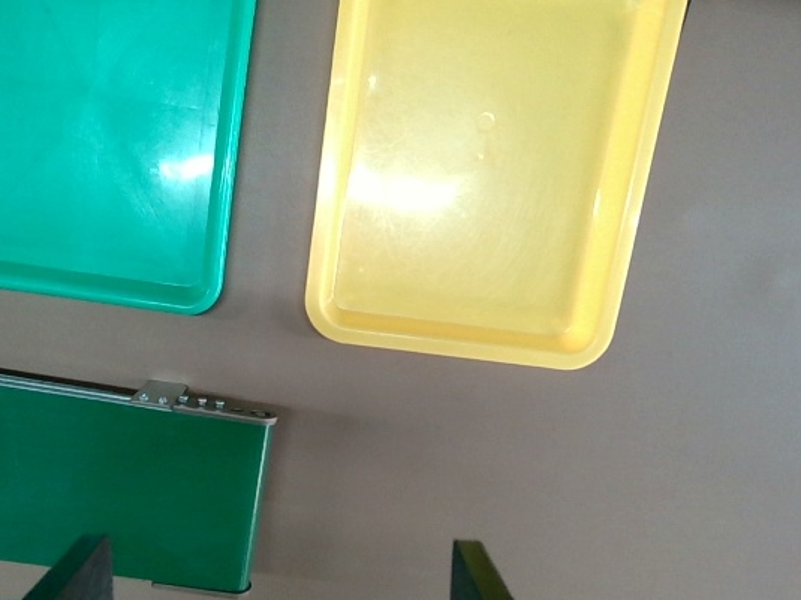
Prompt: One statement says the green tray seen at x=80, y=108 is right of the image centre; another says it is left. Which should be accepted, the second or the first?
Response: the second

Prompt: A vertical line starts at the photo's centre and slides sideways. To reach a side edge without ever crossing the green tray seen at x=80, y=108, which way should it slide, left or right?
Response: right

